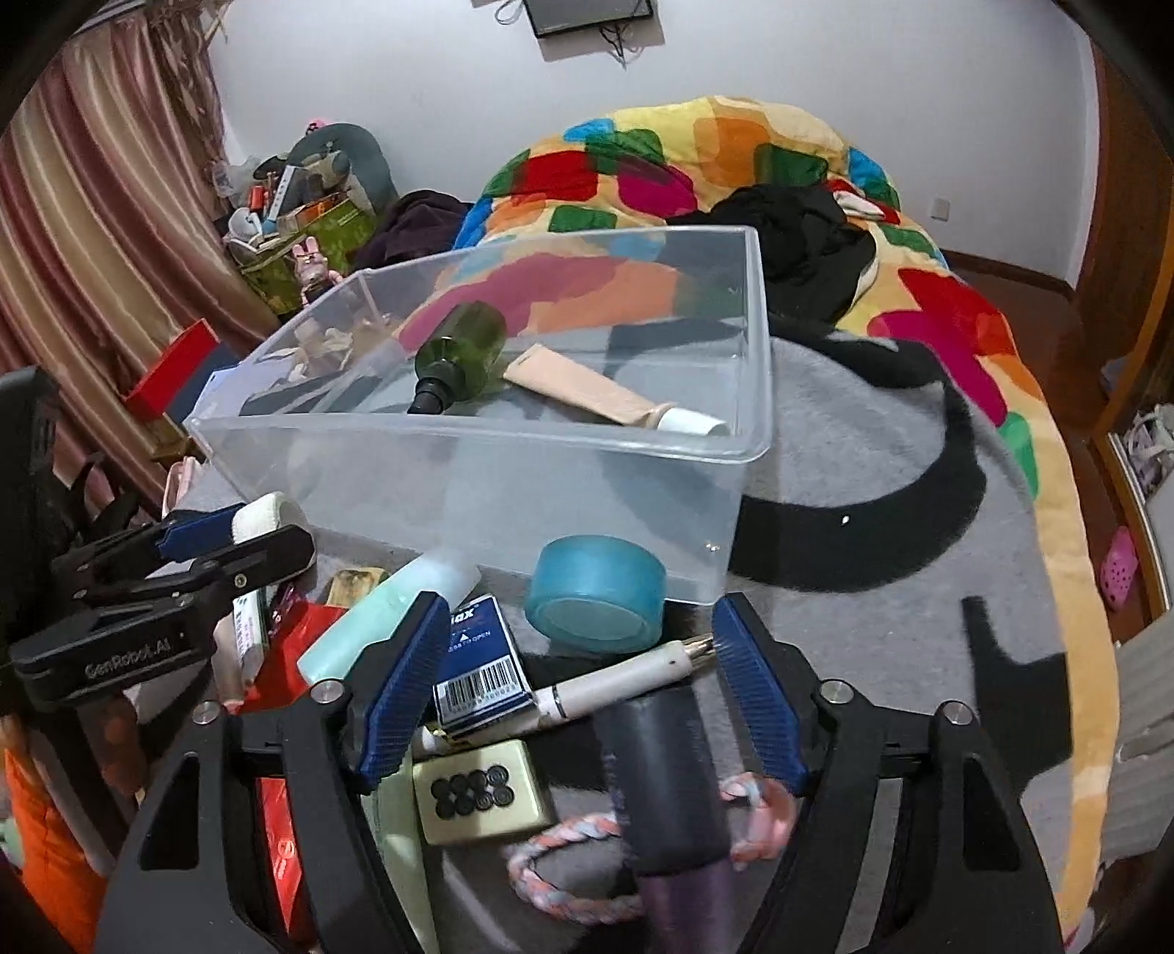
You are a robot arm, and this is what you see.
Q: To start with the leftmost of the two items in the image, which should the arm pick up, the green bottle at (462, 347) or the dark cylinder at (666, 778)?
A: the green bottle
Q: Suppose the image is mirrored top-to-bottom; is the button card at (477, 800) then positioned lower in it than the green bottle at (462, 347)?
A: no
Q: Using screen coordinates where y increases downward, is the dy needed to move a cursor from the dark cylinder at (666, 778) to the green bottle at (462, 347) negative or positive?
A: negative
